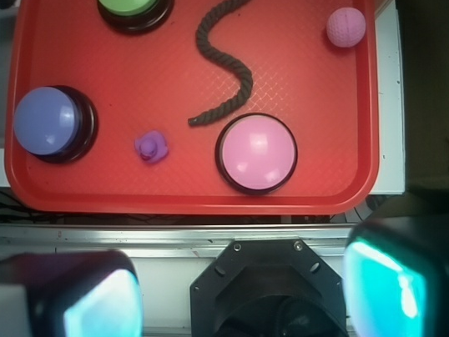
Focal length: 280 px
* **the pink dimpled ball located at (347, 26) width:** 4.0 cm
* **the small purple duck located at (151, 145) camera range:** 27.9 cm
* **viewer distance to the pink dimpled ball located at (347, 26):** 27.4 cm
